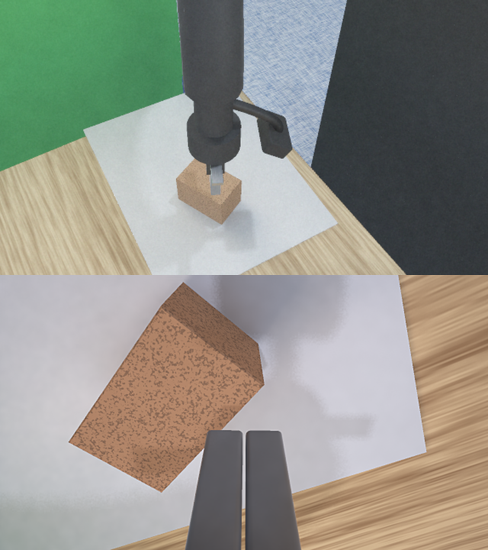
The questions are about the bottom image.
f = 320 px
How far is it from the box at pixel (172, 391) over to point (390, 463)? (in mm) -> Estimated: 195mm.
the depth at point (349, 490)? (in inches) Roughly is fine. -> Estimated at 11in.
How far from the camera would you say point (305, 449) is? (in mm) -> About 249mm from the camera.
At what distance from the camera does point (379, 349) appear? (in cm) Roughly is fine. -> About 21cm from the camera.
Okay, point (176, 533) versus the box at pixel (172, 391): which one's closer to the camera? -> Going with the box at pixel (172, 391).
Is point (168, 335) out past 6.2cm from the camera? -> Yes.
